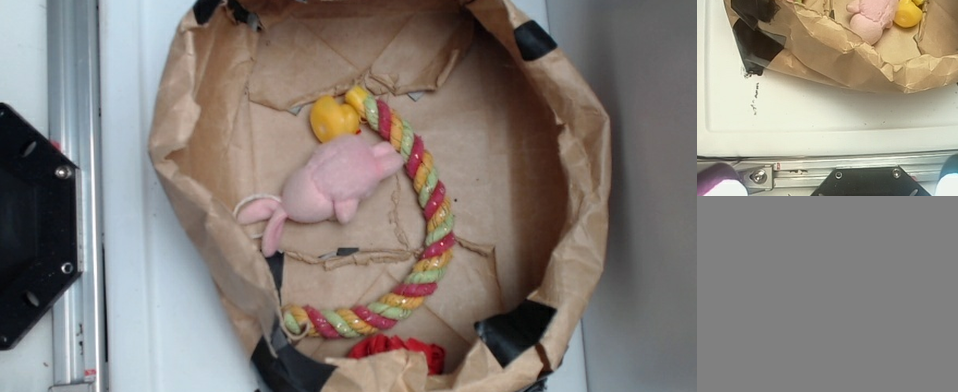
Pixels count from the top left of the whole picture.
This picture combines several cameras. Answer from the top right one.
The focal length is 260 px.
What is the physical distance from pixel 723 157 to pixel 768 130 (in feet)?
0.199

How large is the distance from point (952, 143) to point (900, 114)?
0.066 metres

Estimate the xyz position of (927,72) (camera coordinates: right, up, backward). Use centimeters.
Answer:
(7.5, 1.8, -19.1)

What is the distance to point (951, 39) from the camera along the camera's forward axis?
0.286 meters

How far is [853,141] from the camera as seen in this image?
11.39 inches

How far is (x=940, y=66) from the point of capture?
0.627ft

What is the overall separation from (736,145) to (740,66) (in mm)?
91

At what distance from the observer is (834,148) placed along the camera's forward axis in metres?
0.290

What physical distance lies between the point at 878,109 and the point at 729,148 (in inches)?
6.81

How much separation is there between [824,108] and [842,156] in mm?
56

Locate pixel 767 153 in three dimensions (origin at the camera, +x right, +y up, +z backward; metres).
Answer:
(-0.067, -0.062, -0.293)

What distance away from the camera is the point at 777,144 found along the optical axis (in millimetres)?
293

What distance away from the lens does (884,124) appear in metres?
0.289

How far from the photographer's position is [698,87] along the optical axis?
11.74 inches

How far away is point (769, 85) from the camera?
0.297 meters

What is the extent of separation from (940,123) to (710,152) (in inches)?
10.31

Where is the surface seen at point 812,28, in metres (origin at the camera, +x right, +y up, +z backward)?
(-0.011, 0.051, -0.190)

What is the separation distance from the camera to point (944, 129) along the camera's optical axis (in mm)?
285
